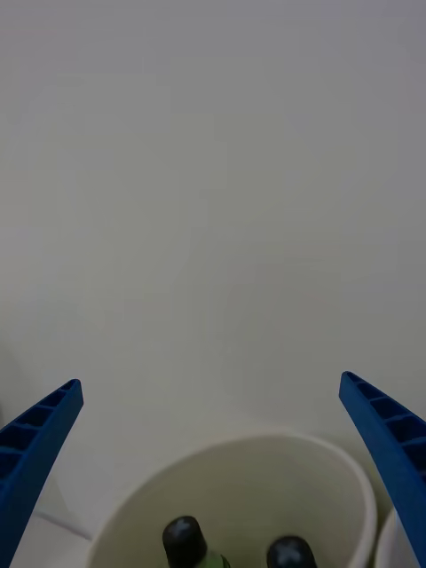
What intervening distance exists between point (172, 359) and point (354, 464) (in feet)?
0.65

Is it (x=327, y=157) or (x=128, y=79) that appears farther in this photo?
(x=128, y=79)

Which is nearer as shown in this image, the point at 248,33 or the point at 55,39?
the point at 248,33

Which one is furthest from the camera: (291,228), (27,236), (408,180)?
(27,236)

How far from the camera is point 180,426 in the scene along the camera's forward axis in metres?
0.40

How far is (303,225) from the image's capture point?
0.26 meters

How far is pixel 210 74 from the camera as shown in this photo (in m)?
0.27

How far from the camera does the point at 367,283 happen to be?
0.801 feet

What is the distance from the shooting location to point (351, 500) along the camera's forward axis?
0.25m

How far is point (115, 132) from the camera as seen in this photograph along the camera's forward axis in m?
0.34

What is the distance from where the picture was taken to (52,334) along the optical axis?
1.664ft

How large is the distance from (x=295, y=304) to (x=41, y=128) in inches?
14.04

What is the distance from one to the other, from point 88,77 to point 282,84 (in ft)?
0.70

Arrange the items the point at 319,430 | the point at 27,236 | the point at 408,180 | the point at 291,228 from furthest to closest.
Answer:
1. the point at 27,236
2. the point at 319,430
3. the point at 291,228
4. the point at 408,180

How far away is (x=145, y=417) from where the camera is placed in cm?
43.1

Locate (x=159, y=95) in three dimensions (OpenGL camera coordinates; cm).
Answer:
(-4.6, 16.6, -30.3)

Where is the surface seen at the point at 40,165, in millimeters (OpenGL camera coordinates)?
(-210, 146, -423)

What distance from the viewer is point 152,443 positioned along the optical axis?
43.6 centimetres

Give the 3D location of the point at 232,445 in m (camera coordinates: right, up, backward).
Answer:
(0.021, -0.159, -0.341)

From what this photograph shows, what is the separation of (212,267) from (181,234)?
1.73 inches

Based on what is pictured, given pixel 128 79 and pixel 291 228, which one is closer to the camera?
pixel 291 228

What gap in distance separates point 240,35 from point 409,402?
0.964 feet

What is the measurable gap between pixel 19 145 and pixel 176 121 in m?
0.26
